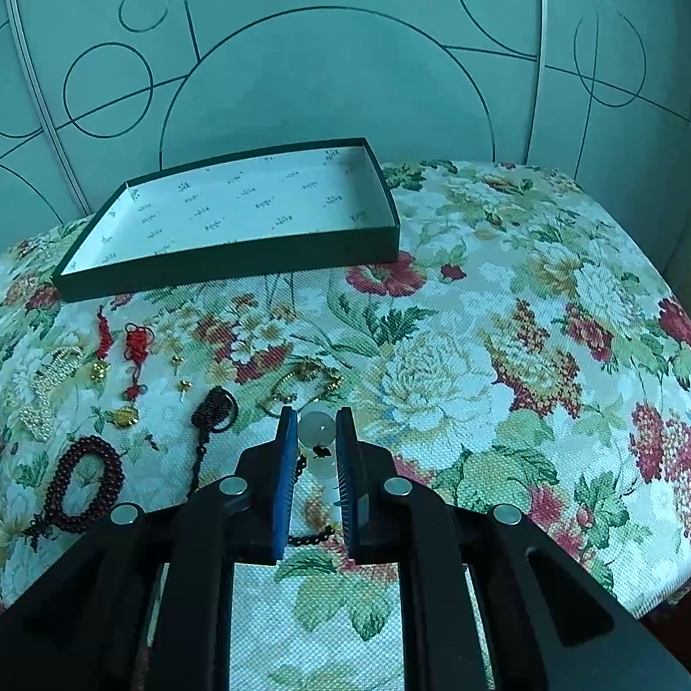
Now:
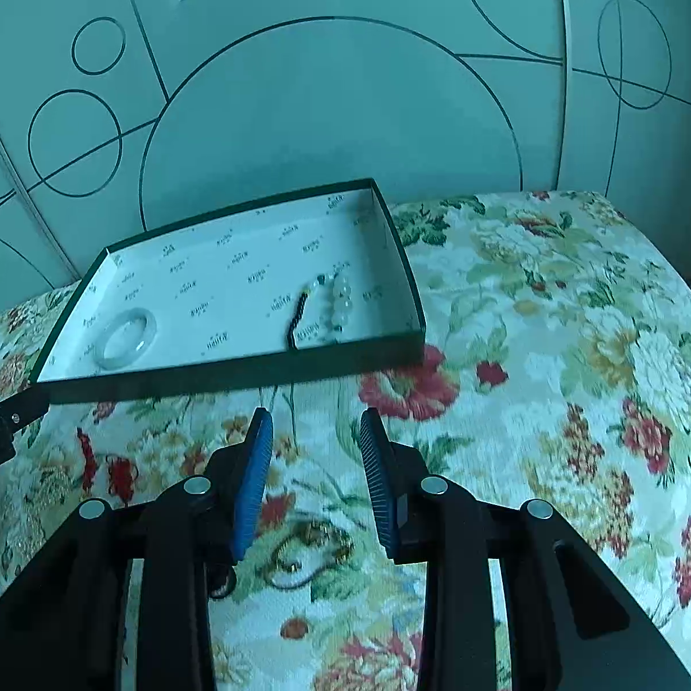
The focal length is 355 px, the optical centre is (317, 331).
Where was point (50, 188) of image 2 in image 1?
[78, 128]
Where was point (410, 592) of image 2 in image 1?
[390, 419]
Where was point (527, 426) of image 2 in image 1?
[481, 308]
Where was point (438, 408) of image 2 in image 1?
[409, 290]
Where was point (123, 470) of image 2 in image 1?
[139, 338]
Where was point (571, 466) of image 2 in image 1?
[520, 340]
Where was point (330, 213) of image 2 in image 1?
[327, 164]
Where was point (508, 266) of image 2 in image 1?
[471, 207]
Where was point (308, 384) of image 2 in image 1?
[305, 272]
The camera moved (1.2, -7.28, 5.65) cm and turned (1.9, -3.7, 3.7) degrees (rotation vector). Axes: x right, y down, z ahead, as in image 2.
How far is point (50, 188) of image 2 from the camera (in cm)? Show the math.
Match in image 1: (78, 128)
Lens distortion: too large to triangulate
Depth ~ 34.7 cm
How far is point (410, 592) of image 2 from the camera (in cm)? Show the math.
Match in image 1: (390, 419)
Lens distortion: too large to triangulate
Depth ~ 13.2 cm
